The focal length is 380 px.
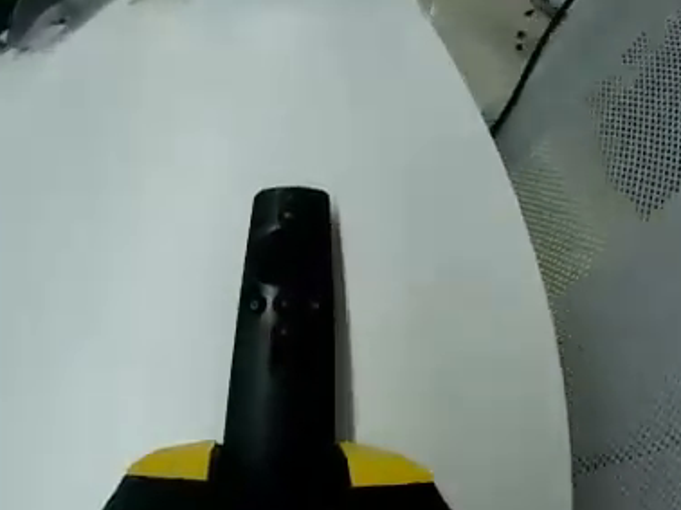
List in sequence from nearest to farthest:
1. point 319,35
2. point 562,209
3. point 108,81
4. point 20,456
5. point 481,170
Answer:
point 20,456 → point 562,209 → point 481,170 → point 108,81 → point 319,35

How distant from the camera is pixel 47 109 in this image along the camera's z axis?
233mm

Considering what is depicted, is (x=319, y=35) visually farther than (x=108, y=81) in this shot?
Yes

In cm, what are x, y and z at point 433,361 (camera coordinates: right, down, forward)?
(4.1, 4.6, 15.8)

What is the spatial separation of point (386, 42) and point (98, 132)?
259 millimetres

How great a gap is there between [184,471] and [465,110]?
27.9cm

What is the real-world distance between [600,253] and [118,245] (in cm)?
25.8

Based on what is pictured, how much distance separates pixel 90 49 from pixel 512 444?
0.471 m

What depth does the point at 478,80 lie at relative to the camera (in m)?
1.659

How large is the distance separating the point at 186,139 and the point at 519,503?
0.268 meters

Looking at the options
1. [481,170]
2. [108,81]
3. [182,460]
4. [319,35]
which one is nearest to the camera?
[182,460]

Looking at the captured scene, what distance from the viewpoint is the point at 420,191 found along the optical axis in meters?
0.211

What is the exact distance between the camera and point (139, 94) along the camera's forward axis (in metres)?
0.245

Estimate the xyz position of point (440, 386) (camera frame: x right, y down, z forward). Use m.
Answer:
(0.044, 0.055, 0.153)

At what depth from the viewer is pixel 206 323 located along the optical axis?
0.515 ft

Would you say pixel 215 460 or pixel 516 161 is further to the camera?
pixel 516 161

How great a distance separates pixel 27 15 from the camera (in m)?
0.270

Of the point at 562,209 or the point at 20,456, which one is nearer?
the point at 20,456

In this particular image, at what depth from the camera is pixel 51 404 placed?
12.4 cm

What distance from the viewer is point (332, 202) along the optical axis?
200 millimetres

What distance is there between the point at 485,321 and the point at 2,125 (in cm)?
39.6

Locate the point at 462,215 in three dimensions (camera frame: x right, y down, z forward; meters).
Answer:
(0.068, -0.022, 0.205)

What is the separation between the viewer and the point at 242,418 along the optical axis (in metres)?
0.109
